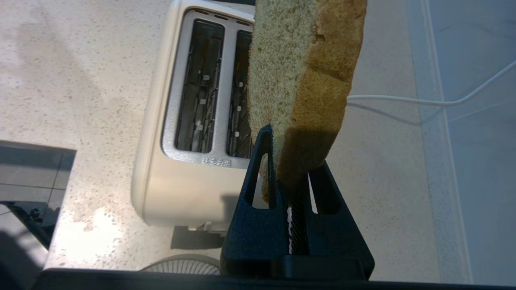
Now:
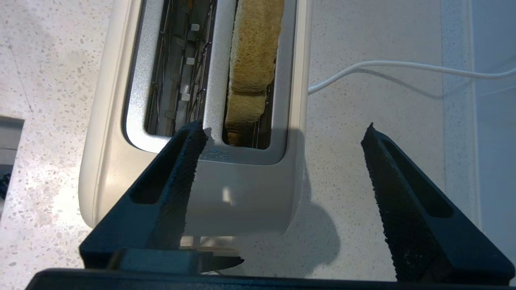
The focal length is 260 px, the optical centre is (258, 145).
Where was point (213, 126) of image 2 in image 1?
[220, 144]
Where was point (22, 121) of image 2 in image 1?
[75, 151]
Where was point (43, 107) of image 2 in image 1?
[90, 140]
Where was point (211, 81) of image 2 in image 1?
[217, 114]
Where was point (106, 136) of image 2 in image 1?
[151, 151]
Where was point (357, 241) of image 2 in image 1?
hidden
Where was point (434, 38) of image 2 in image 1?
[407, 74]
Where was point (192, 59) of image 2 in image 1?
[203, 100]
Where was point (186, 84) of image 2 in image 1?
[199, 119]
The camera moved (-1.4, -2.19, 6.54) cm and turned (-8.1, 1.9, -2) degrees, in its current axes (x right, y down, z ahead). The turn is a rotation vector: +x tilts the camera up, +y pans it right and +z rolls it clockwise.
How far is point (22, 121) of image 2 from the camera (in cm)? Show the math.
Match in image 1: (75, 151)
Lens distortion: small
With the camera's turn undone = (75, 151) rotated by (8.1, -1.9, 2) degrees = (61, 107)
Shift in x = 61 − 22 = 39 px
Pixels from centre = 61 − 258 = -197 px
Depth = (focal length × move right − pixels from centre × move ahead) ÷ shift = (260 × (-1.4) − (-197) × 6.54) ÷ 39 = (-364 − (-1288.38)) ÷ 39 = 924.38 ÷ 39 = 23.7 cm
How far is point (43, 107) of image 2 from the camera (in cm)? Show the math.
Match in image 1: (90, 140)
Lens distortion: small
With the camera's turn undone = (90, 140) rotated by (8.1, -1.9, 2) degrees = (76, 96)
Shift in x = 76 − 43 = 33 px
Pixels from centre = 76 − 258 = -182 px
Depth = (focal length × move right − pixels from centre × move ahead) ÷ shift = (260 × (-1.4) − (-182) × 6.54) ÷ 33 = (-364 − (-1190.28)) ÷ 33 = 826.28 ÷ 33 = 25.0 cm
